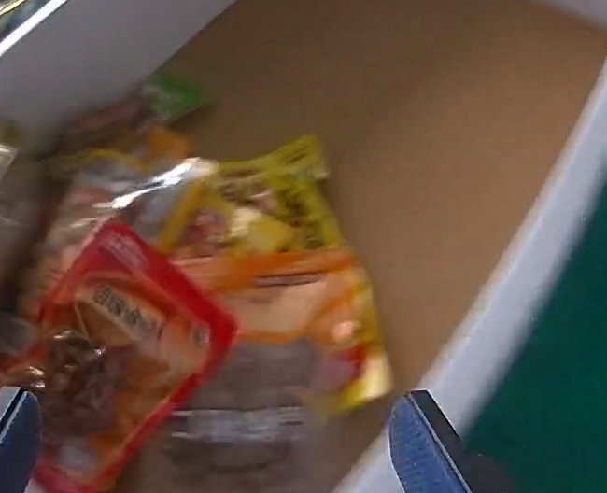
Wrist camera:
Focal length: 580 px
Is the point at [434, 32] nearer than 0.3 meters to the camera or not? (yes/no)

No

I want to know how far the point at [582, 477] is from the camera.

About 0.216 meters from the camera.

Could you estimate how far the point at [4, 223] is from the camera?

Around 0.275 meters.

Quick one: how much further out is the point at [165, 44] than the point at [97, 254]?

I'd say 0.175 meters.

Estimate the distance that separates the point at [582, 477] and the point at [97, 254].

Just about 0.233 meters.

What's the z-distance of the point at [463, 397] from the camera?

The point at [463, 397] sits about 0.169 meters away.

